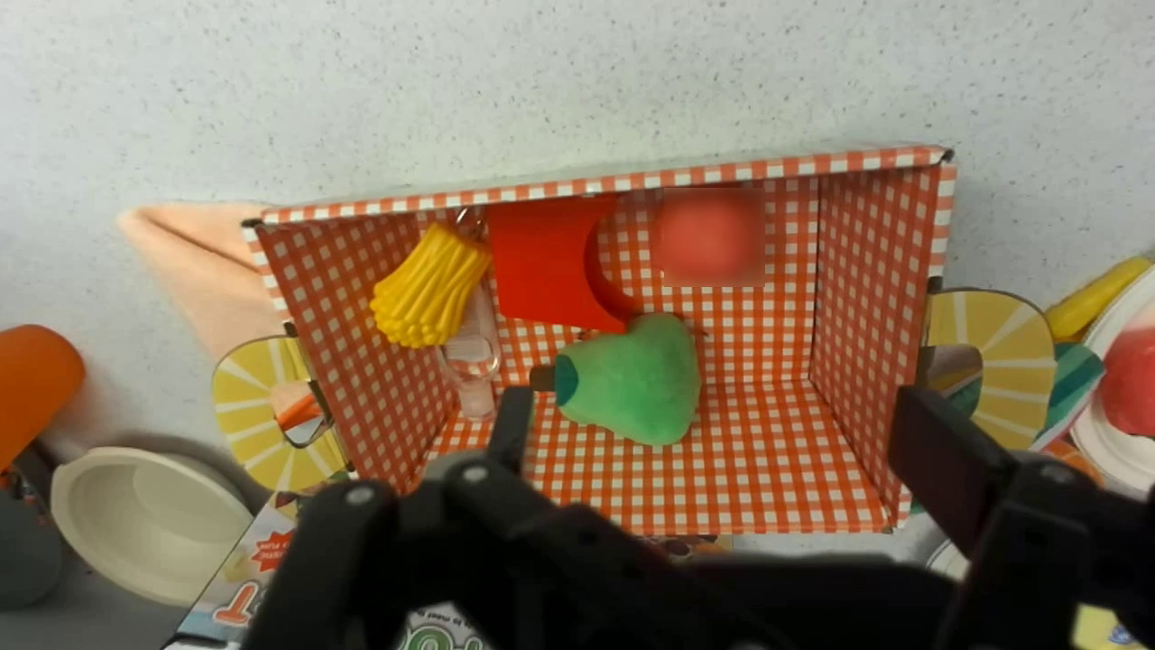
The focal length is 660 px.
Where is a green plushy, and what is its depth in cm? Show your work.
Pixel: (632, 379)
Opposite edges: (553, 380), (700, 380)
Size in pixels = 700 − 553 = 147 px
Physical size ≈ 7.9 cm
Depth = focal length × physical size ÷ size in pixels = 660 × 7.9 ÷ 147 = 35.5 cm
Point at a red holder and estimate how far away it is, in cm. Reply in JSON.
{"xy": [549, 262], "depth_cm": 32.3}
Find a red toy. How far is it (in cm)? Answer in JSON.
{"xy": [711, 237], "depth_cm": 28.9}
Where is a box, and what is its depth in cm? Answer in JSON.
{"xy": [875, 361], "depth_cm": 29.9}
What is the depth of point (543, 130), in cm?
33.1
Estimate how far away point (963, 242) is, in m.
0.34
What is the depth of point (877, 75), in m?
0.30
